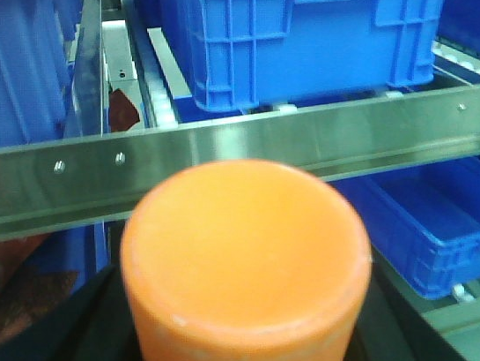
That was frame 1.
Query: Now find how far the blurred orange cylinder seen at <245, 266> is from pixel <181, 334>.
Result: The blurred orange cylinder seen at <245, 266> lies at a distance from pixel <181, 334> of about 0.6 in.
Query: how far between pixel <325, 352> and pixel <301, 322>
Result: Measured point to point, pixel <325, 352> and pixel <301, 322> are 0.4 in apart.
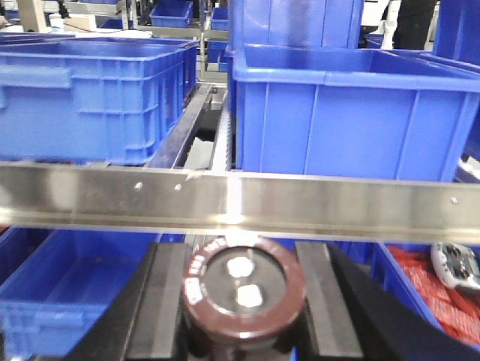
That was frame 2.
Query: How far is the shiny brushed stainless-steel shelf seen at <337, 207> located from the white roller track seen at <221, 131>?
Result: Going straight from the shiny brushed stainless-steel shelf seen at <337, 207> to the white roller track seen at <221, 131> covers 12.0 in.
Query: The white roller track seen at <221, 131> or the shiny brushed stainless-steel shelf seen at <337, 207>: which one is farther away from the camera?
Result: Between the white roller track seen at <221, 131> and the shiny brushed stainless-steel shelf seen at <337, 207>, the one lying at greater depth is the white roller track.
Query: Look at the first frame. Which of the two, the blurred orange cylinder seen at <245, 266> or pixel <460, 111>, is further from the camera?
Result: Of the blurred orange cylinder seen at <245, 266> and pixel <460, 111>, the more distant from the viewpoint is pixel <460, 111>.
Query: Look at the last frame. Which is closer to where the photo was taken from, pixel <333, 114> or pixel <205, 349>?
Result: Depth-wise, of pixel <333, 114> and pixel <205, 349>, the nearer is pixel <205, 349>.
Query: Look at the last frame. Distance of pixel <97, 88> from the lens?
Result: Pixel <97, 88> sits 20.9 in from the camera.
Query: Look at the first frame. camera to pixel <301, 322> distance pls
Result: The estimated depth of pixel <301, 322> from the camera is 2.7 in.
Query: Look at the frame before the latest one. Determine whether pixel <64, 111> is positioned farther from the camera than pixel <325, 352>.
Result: Yes
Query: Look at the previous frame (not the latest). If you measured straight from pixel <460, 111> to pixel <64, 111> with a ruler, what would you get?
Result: The real-world distance between pixel <460, 111> and pixel <64, 111> is approximately 18.8 in.
